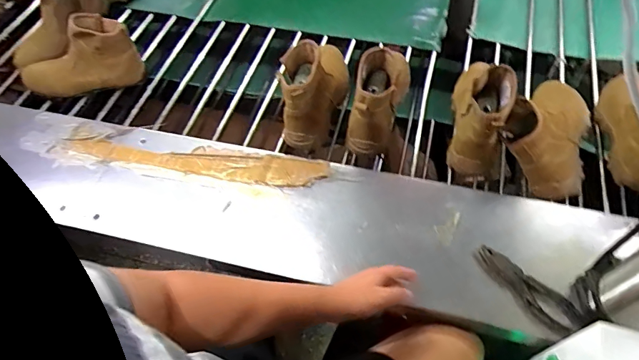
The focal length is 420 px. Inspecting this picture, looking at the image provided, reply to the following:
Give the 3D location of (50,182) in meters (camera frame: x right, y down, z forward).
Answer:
(-0.526, 0.005, 0.840)

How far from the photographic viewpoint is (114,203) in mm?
803

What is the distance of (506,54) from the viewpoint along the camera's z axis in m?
1.540

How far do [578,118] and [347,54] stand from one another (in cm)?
54.0

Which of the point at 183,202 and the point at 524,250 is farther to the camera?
the point at 183,202

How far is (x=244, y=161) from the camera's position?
32.60 inches

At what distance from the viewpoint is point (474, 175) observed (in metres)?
0.799

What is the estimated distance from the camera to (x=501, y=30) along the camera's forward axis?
1059 millimetres

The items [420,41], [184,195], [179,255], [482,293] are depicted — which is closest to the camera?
[482,293]

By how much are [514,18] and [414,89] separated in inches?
14.45

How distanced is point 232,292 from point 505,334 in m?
0.430

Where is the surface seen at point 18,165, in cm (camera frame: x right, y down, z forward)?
(-60.2, -2.8, 86.2)

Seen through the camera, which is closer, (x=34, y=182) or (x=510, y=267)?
(x=510, y=267)

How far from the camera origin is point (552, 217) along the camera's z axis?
726mm

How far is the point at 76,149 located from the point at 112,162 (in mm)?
85

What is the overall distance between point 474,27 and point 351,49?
1.058 ft

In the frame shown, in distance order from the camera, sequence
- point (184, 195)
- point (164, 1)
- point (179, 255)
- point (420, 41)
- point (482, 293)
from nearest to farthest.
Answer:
point (482, 293), point (179, 255), point (184, 195), point (420, 41), point (164, 1)

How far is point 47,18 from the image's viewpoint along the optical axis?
1.044m

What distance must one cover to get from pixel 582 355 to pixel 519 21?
2.851 feet

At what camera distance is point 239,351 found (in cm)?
62.8

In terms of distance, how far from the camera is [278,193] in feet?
2.573

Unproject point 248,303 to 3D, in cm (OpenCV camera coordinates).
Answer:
(-8.9, 15.6, 53.1)
